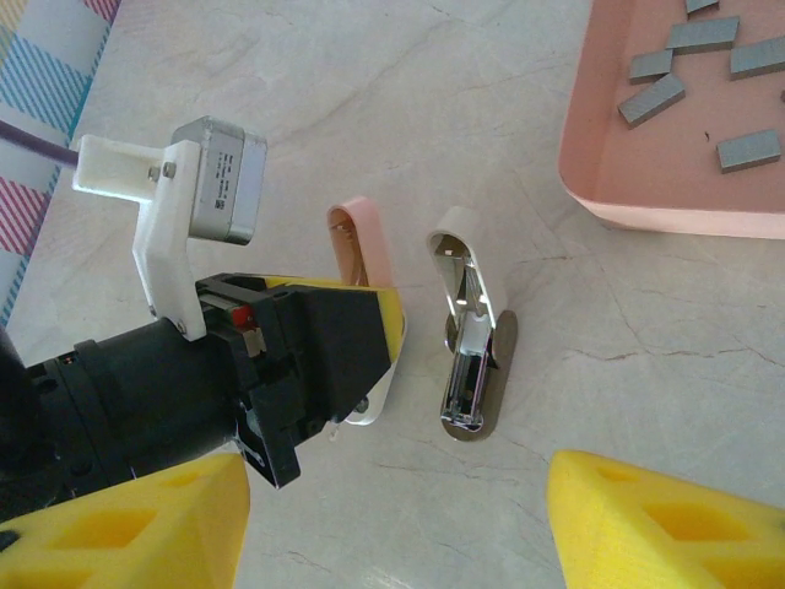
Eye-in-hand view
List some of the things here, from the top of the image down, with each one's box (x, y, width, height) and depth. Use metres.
1. pink plastic tray: [559, 0, 226, 238], 0.217 m
2. colorful patterned cloth: [0, 0, 120, 325], 0.628 m
3. gray staple strip: [666, 17, 74, 38], 0.215 m
4. gray staple strip: [730, 37, 55, 43], 0.202 m
5. gray staple strip: [629, 49, 44, 34], 0.227 m
6. gray staple strip: [618, 74, 68, 55], 0.220 m
7. gray staple strip: [718, 130, 63, 43], 0.195 m

